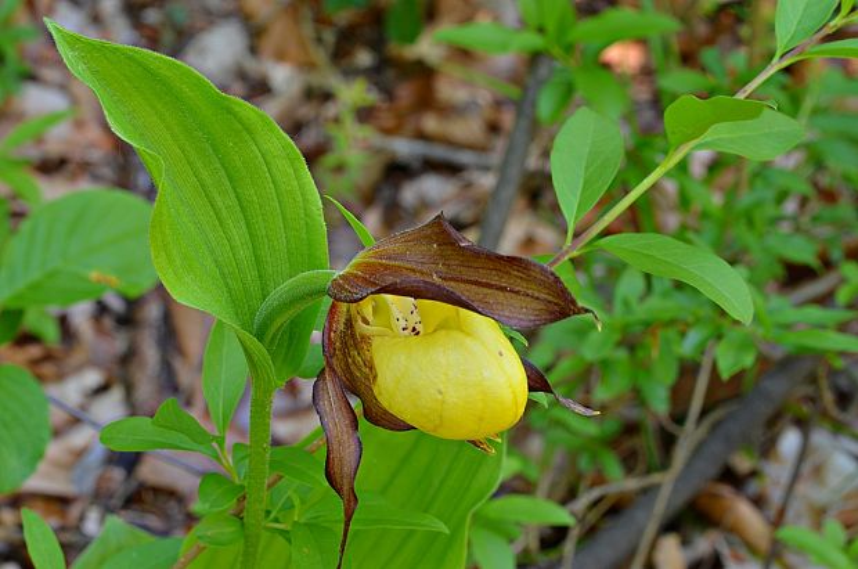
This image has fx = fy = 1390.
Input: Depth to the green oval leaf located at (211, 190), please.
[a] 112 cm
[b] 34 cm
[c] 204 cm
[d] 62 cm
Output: b
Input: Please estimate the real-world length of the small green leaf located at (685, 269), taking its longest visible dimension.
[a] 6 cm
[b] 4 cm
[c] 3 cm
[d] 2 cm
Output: b
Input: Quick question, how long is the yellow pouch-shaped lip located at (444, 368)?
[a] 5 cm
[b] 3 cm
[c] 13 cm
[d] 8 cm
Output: a
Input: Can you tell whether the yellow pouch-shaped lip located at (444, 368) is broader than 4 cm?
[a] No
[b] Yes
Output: a
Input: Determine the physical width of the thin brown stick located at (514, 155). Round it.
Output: 1 cm.
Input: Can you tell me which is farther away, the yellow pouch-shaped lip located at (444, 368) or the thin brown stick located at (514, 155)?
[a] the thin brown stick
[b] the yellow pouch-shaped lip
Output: a
